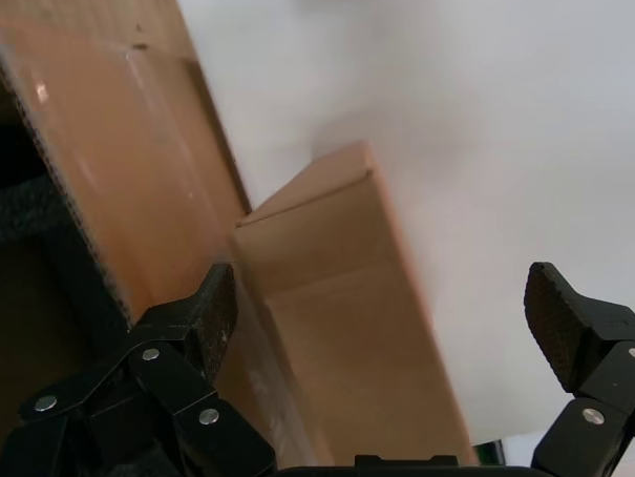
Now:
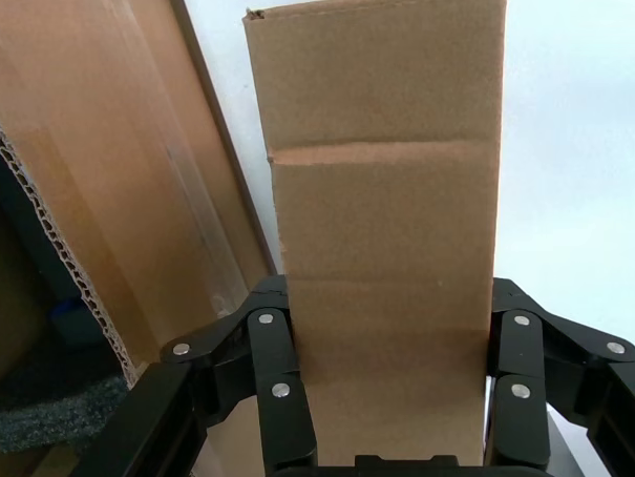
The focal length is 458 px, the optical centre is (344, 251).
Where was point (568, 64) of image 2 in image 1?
[539, 163]
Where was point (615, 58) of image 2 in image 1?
[579, 156]
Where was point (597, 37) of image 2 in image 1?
[561, 141]
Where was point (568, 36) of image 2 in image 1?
[536, 141]
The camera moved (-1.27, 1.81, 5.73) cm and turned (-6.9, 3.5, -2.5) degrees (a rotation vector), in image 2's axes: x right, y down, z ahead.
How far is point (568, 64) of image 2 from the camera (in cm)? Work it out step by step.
Match in image 1: (539, 163)
Lens distortion: small
Corrected for the turn = (539, 163) rotated by (6.9, -3.5, 2.5) degrees = (517, 115)
Shift in x = 517 - 568 = -51 px
Pixels from centre = 517 - 344 = 173 px
Depth = (focal length * move right - pixels from centre * move ahead) / shift = (458 * (-1.27) - 173 * 5.73) / (-51) = (-581.66 - 991.29) / (-51) = -1572.95 / (-51) = 30.8 cm
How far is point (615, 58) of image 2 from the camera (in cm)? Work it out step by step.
Match in image 1: (579, 156)
Lens distortion: small
Corrected for the turn = (579, 156) rotated by (6.9, -3.5, 2.5) degrees = (556, 110)
Shift in x = 556 - 615 = -59 px
Pixels from centre = 556 - 344 = 212 px
Depth = (focal length * move right - pixels from centre * move ahead) / shift = (458 * (-1.27) - 212 * 5.73) / (-59) = (-581.66 - 1214.76) / (-59) = -1796.42 / (-59) = 30.4 cm
